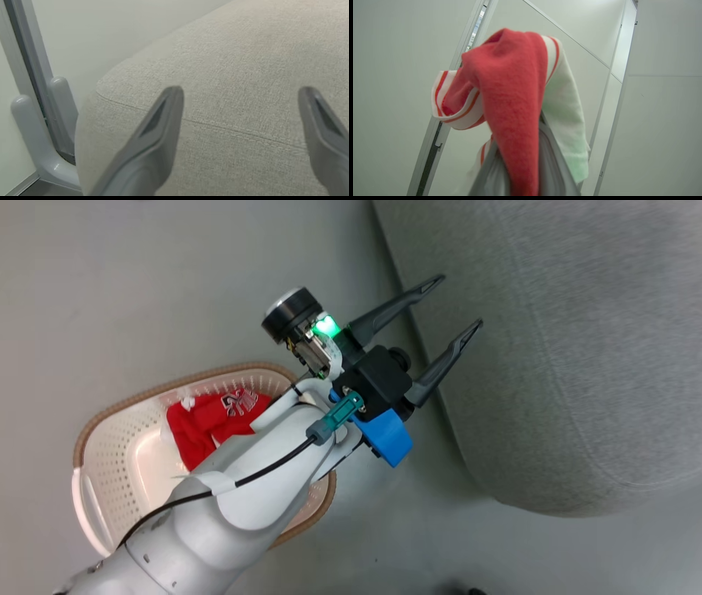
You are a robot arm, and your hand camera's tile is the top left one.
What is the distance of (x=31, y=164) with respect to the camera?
674 millimetres

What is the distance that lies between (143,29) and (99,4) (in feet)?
0.54

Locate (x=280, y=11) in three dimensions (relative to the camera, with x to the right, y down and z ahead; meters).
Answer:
(0.184, -0.152, 0.495)

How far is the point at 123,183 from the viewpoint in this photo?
76mm

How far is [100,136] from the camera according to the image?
38.3 centimetres

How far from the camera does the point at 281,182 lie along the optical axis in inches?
10.07

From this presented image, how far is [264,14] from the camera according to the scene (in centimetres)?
49.4

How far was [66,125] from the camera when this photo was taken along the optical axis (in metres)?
0.71

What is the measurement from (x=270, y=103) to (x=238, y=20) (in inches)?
9.67

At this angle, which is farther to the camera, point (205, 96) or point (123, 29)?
point (123, 29)

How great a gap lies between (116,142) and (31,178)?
0.40 metres

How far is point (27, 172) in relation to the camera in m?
0.67

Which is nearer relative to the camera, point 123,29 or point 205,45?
point 205,45

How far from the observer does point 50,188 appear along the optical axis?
75.1 centimetres

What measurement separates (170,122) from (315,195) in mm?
203

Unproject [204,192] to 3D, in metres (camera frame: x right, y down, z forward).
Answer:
(0.030, 0.094, 0.306)

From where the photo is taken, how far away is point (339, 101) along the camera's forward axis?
263mm

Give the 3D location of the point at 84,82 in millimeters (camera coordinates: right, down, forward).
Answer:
(-196, -37, 740)

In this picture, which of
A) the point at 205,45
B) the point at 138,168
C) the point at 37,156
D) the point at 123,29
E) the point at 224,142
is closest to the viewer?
the point at 138,168

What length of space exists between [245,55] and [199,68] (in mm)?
60

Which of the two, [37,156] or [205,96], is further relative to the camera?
[37,156]

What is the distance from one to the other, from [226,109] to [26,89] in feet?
1.51

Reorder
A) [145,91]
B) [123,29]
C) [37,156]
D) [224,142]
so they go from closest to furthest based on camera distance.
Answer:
1. [224,142]
2. [145,91]
3. [37,156]
4. [123,29]
